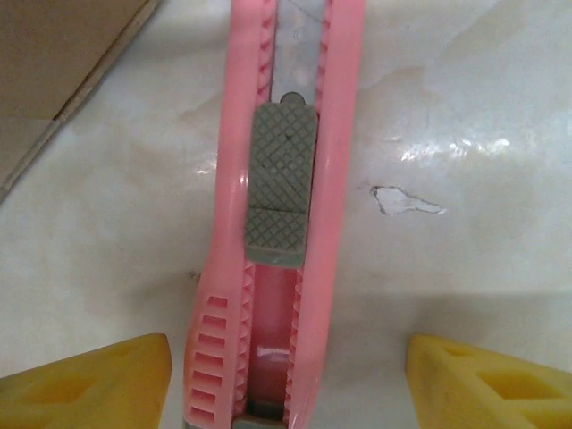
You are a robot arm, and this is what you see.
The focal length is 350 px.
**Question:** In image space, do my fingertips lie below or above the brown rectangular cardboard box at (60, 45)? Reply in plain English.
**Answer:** In the photo, the fingertips are below the brown rectangular cardboard box at (60, 45).

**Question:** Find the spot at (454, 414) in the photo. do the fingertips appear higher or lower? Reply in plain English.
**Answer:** In the photo, the fingertips appear higher than the spot at (454, 414).

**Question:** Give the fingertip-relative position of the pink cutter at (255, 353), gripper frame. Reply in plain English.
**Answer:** It needs 0.9 cm left, 0.1 cm down and 0.0 cm back.

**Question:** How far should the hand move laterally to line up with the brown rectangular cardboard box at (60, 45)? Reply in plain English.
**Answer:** About 4.5 cm left, I think.

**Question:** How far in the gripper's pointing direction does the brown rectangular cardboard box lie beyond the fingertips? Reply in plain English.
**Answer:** Roughly 0.8 cm.

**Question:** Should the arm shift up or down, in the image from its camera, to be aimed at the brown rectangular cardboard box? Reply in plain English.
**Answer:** In the picture, up.

